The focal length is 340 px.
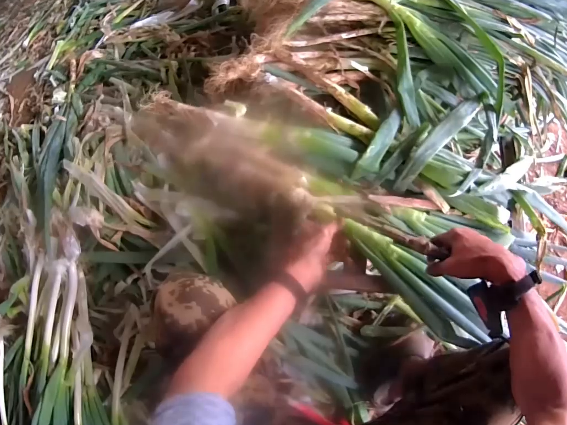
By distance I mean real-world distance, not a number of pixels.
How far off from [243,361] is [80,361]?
0.674m

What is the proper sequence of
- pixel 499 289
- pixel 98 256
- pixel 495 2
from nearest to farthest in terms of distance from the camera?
pixel 499 289 → pixel 495 2 → pixel 98 256

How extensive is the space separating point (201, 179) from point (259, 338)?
511 mm

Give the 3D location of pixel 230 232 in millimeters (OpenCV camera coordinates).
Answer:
(-125, 47, 785)

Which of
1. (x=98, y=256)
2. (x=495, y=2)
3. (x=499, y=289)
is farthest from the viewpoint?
(x=98, y=256)

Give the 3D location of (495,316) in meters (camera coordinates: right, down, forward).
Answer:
(0.282, 0.149, 0.377)

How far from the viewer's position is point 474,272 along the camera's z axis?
1.304 feet

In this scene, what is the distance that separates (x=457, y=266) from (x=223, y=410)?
344mm

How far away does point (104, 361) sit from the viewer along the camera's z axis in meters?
0.802

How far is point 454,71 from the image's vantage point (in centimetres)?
61.1

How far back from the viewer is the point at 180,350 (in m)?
0.403

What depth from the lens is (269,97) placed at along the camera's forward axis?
0.684 metres

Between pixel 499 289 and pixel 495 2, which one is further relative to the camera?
pixel 495 2

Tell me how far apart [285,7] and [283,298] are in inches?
24.40

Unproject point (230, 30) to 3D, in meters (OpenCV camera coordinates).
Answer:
(-0.202, -0.660, 1.093)

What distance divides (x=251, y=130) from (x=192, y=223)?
0.852ft

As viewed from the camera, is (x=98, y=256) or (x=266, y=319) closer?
(x=266, y=319)

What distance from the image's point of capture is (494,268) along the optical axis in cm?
37.1

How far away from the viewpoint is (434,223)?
572 millimetres

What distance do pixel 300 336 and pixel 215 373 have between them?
488 mm

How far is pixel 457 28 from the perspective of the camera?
0.599m

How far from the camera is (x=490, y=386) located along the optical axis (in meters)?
0.359

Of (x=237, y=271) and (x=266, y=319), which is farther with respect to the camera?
(x=237, y=271)
